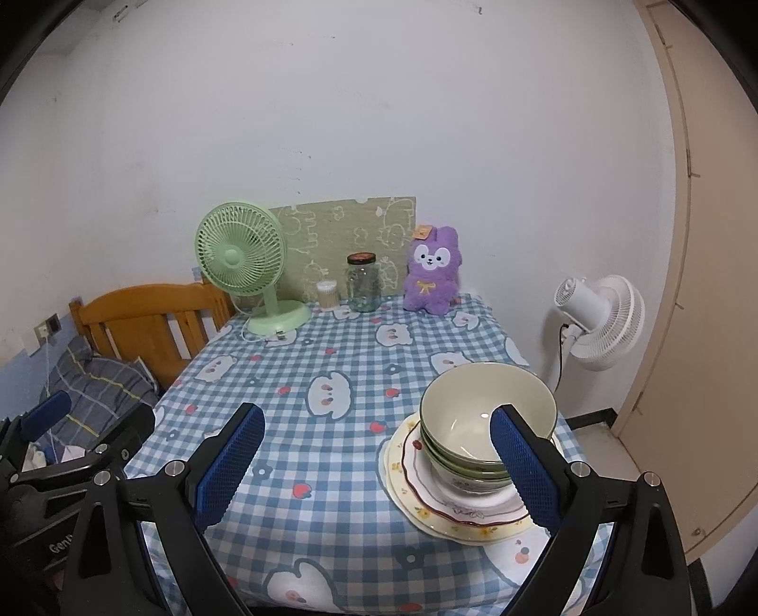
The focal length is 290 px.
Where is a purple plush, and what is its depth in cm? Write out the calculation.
Location: (433, 270)
Endpoints: (407, 267), (458, 272)
Size in pixels = sqrt((458 - 407)^2 + (272 - 267)^2) = 51 px
Real size: about 12.7 cm
Distance = focal length * real size / size in pixels = 290 * 12.7 / 51 = 72.2 cm
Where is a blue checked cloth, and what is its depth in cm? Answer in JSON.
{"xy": [331, 360], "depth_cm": 55.9}
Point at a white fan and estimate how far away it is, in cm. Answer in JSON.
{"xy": [601, 322], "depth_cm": 61.8}
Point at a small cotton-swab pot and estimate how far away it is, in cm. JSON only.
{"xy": [326, 294], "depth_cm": 73.6}
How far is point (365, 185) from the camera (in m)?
0.684
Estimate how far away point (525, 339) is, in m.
0.885
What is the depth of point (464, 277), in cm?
79.4
